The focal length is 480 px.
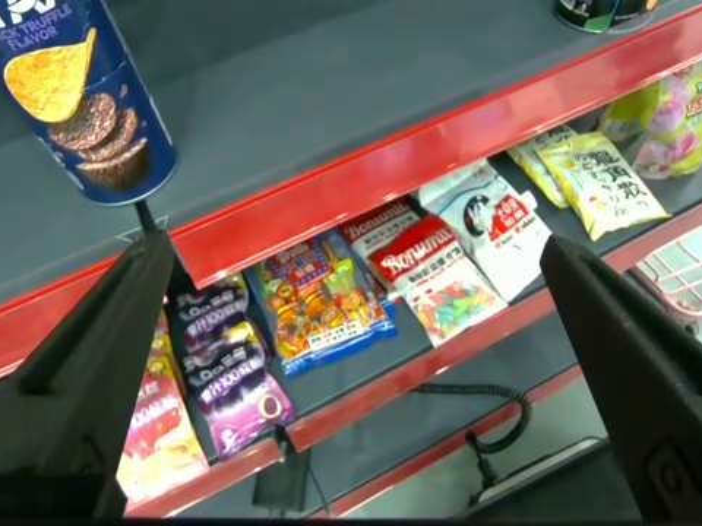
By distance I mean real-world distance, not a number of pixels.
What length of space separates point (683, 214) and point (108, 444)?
0.914 metres

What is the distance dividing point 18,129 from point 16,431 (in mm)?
352

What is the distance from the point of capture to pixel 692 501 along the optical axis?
0.080 meters

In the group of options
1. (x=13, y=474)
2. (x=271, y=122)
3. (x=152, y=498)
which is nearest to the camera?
(x=13, y=474)

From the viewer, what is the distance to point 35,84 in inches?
8.54

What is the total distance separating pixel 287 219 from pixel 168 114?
12.5cm

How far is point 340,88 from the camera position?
1.104ft

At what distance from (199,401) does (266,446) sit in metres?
0.107

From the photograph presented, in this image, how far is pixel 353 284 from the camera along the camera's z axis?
68.9cm

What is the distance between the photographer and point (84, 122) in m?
0.237

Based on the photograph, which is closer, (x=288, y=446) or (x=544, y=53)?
(x=544, y=53)

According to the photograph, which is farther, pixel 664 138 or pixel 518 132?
pixel 664 138

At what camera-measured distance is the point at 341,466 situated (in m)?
0.957

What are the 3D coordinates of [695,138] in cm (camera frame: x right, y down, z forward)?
(53.0, -19.3, 77.3)

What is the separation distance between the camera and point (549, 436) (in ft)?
3.490

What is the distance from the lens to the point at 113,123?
0.245 m

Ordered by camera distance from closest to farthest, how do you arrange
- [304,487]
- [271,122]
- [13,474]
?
[13,474]
[271,122]
[304,487]

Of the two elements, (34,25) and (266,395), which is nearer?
(34,25)

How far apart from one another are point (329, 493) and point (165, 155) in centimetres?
83.1

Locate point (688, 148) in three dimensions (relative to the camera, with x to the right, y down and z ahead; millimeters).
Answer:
(524, -179, 780)

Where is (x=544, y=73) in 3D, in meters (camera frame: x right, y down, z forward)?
(0.130, -0.127, 0.332)

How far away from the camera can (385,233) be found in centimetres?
73.5

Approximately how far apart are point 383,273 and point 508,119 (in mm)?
382
